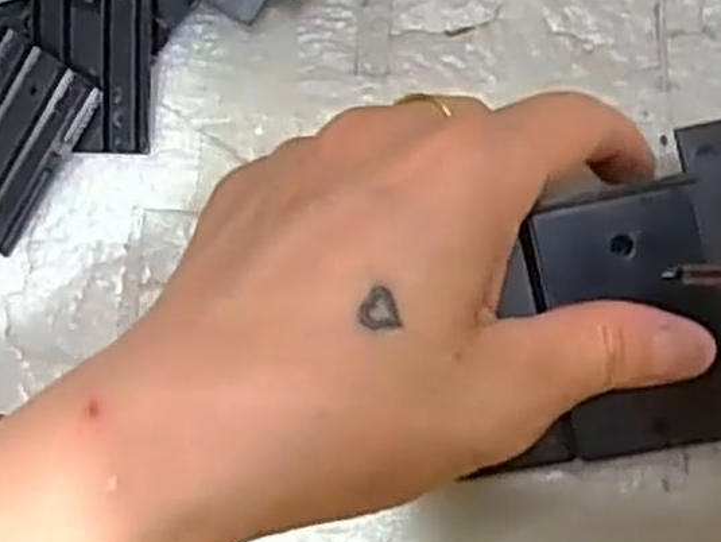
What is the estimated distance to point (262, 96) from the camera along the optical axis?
0.865 ft

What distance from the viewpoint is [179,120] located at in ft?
0.86

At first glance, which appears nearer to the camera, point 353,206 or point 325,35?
point 353,206

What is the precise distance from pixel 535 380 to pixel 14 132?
0.15m

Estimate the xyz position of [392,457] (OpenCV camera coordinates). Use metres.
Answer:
(0.005, 0.033, 0.173)

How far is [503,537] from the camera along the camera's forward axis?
0.25 m

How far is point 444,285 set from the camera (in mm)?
177

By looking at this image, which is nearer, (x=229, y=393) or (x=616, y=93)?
(x=229, y=393)

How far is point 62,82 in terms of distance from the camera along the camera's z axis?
0.25 metres

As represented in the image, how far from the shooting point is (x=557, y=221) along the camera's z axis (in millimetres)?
225

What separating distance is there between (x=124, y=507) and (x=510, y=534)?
0.12m

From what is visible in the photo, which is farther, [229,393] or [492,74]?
[492,74]

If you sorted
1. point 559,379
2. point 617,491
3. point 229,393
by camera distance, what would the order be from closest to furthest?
point 229,393
point 559,379
point 617,491

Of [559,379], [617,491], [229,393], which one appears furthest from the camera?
[617,491]

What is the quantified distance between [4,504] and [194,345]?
43 mm

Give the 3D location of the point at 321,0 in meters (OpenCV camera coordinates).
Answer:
(-0.011, -0.076, 0.265)

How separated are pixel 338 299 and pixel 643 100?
126 mm

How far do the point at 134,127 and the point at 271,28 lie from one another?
0.05 m

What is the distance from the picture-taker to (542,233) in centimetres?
22.5

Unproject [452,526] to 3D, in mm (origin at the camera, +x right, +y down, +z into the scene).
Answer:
(22, 64, 251)

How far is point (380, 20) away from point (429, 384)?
12.7 cm

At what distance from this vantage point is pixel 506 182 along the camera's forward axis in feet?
0.61

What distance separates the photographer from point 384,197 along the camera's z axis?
0.594 feet
